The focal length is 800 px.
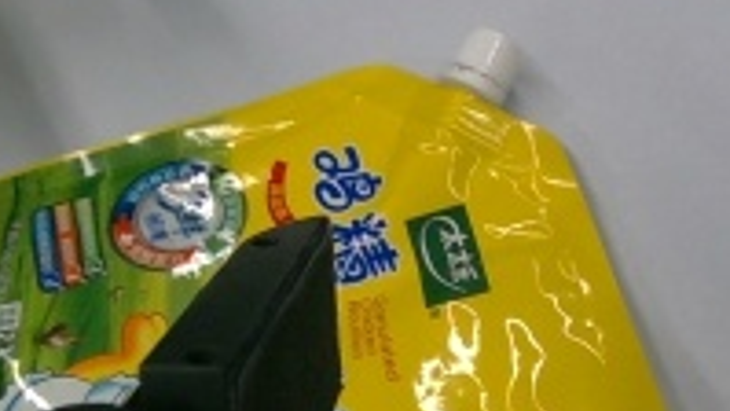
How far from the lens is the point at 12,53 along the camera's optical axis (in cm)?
35.3

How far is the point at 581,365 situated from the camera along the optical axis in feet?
0.680

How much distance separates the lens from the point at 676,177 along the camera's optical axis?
23.5 cm

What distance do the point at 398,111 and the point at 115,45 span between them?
0.448ft

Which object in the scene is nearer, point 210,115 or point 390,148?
point 390,148

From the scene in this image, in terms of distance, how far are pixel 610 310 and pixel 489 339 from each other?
35mm

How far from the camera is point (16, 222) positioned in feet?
0.916

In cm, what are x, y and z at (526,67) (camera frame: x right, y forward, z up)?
(5.6, 27.2, 4.8)

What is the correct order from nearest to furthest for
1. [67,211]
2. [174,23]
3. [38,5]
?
[67,211], [174,23], [38,5]

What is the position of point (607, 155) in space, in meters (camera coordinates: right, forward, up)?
(0.077, 0.246, 0.016)

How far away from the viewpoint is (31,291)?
0.849 ft

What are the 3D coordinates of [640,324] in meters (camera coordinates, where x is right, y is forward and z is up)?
(0.078, 0.218, -0.034)

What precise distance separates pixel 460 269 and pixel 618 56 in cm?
9.5

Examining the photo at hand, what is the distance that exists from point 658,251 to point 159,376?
0.188 meters

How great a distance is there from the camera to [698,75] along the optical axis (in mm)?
249

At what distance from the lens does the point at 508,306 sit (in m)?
0.222

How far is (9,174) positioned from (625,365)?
0.710 ft

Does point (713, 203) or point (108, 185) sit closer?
point (713, 203)

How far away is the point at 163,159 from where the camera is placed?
0.279 metres

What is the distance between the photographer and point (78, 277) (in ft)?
0.847

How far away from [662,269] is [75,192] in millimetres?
190

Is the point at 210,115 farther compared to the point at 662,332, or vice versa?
the point at 210,115

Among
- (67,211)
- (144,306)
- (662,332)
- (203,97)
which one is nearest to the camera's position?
(662,332)
